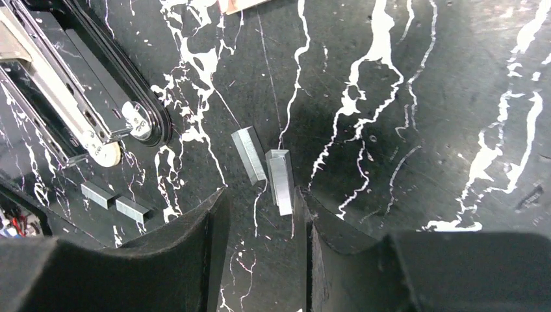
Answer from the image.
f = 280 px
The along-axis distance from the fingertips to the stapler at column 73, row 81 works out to 0.072 m.
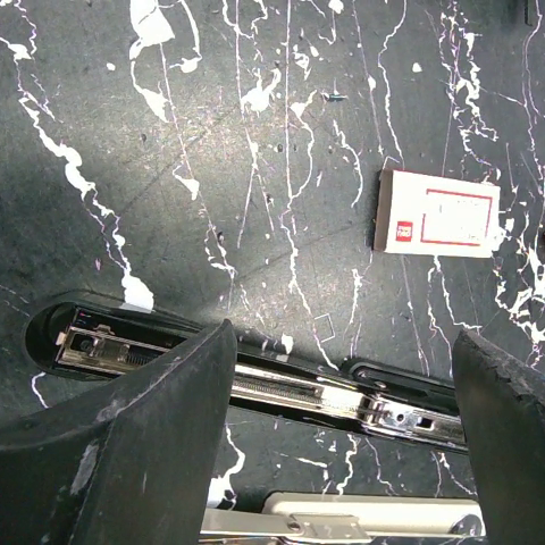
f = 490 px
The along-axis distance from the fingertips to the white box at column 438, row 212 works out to 0.099 m.
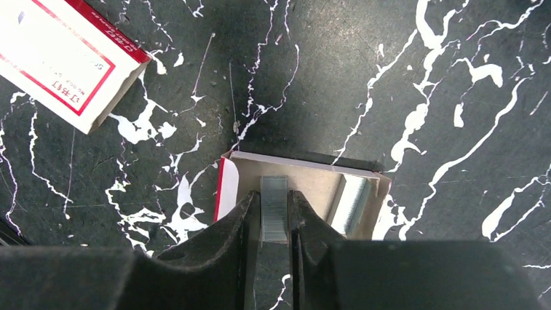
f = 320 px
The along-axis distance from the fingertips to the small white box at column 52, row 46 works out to 0.021 m.
